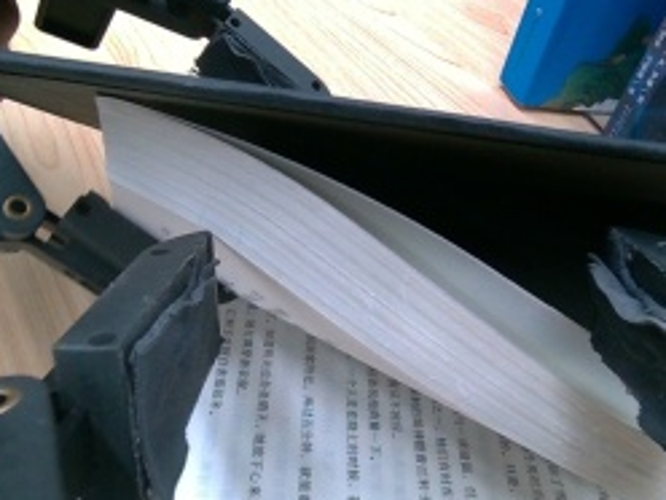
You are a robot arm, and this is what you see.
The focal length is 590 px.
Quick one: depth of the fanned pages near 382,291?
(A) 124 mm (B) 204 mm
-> A
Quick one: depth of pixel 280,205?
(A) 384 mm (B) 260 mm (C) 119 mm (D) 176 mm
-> C
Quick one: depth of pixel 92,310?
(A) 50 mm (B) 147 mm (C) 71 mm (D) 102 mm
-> C
